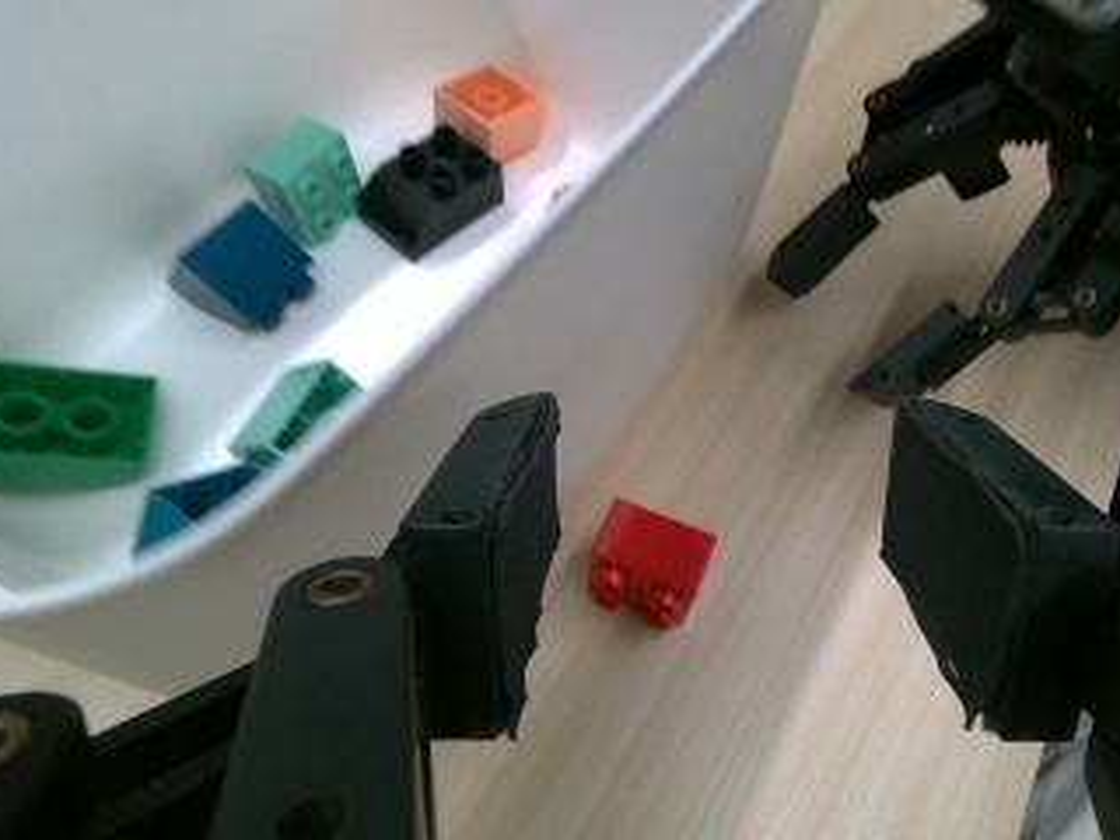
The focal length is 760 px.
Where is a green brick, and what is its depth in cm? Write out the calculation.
Pixel: (47, 428)
Edge pixels: (38, 486), (51, 368)
Size in pixels = sqrt((51 - 38)**2 + (486 - 368)**2) = 119 px
True size ~ 3.5 cm
Depth = focal length * true size / size in pixels = 760 * 3.5 / 119 = 22.4 cm
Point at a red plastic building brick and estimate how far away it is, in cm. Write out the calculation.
Pixel: (652, 551)
Edge pixels: (597, 546), (698, 586)
Size in pixels = sqrt((698 - 597)**2 + (586 - 546)**2) = 109 px
True size ~ 3.0 cm
Depth = focal length * true size / size in pixels = 760 * 3.0 / 109 = 20.9 cm
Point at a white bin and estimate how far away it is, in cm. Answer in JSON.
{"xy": [103, 106], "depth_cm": 22.5}
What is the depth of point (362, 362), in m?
0.262
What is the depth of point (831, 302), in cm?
30.4
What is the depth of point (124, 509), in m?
0.226
